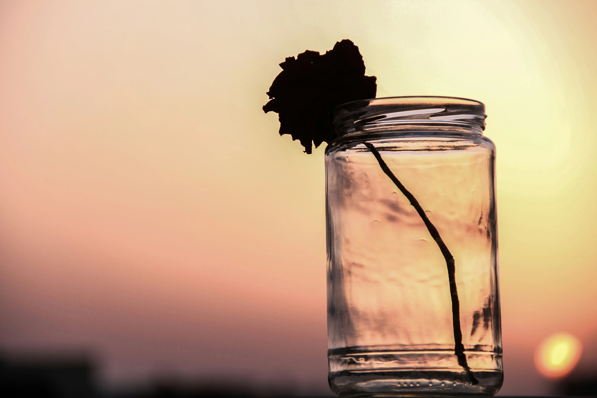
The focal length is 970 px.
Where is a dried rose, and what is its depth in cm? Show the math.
Position in the image: (318, 92)
Edge pixels: (280, 126), (359, 52)
Apparent span = sqrt((359 - 280)^2 + (126 - 52)^2) = 108 px
Actual span ≈ 5.1 cm
Distance from the camera = focal length * actual span / apparent span = 970 * 5.1 / 108 = 45.8 cm
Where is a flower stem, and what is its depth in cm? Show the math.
Position in the image: (445, 255)
Edge pixels: (368, 142), (477, 382)
Apparent span = sqrt((477 - 368)^2 + (382 - 142)^2) = 264 px
Actual span ≈ 11.7 cm
Distance from the camera = focal length * actual span / apparent span = 970 * 11.7 / 264 = 43.0 cm
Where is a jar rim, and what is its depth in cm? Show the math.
Position in the image: (408, 114)
Edge pixels: (334, 117), (483, 112)
Apparent span = sqrt((483 - 334)^2 + (117 - 112)^2) = 149 px
Actual span ≈ 6.9 cm
Distance from the camera = focal length * actual span / apparent span = 970 * 6.9 / 149 = 44.9 cm
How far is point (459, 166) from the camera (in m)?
0.452
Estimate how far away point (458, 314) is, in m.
0.431
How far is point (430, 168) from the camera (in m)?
0.449
